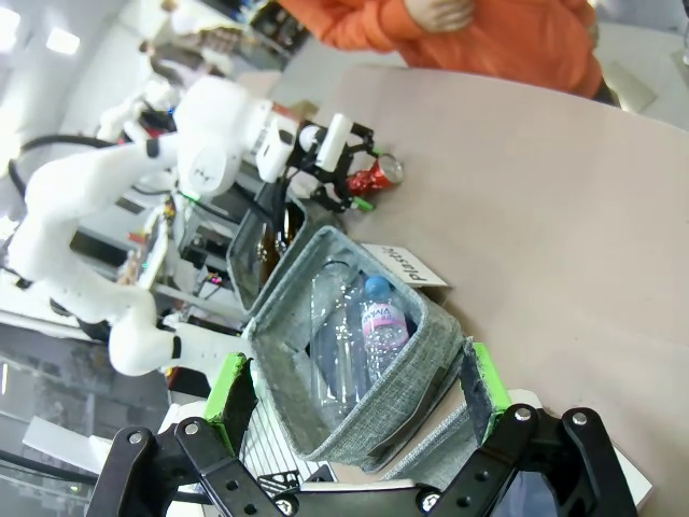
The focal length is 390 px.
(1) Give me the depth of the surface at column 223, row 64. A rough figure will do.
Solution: 4.06 meters
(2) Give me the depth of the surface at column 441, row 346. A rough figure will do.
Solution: 0.39 meters
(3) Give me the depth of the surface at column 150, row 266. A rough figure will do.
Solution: 2.20 meters
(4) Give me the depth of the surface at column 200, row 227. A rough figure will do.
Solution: 2.29 meters
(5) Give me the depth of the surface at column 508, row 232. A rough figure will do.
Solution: 0.43 meters
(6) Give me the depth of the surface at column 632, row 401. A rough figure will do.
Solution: 0.26 meters
